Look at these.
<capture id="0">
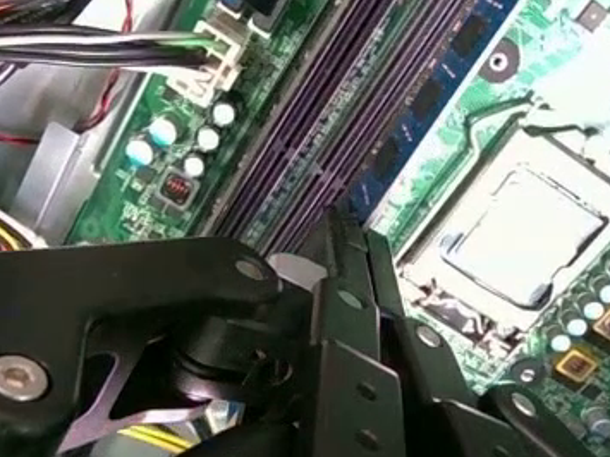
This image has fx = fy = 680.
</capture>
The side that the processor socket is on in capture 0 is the right.
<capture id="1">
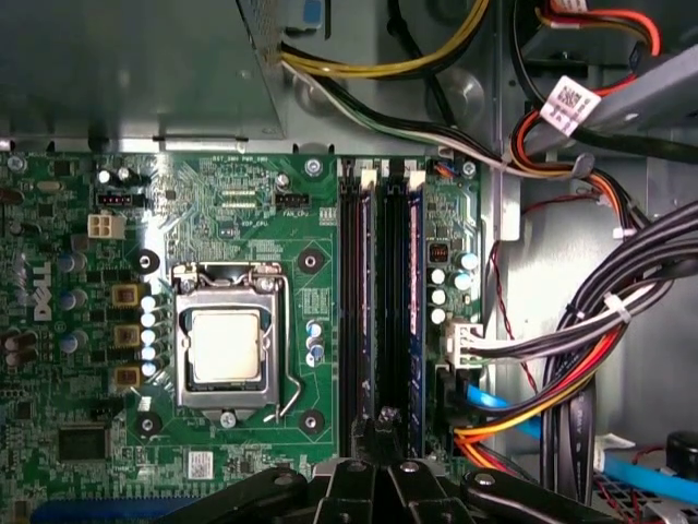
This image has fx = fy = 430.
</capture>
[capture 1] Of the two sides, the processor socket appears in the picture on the left.
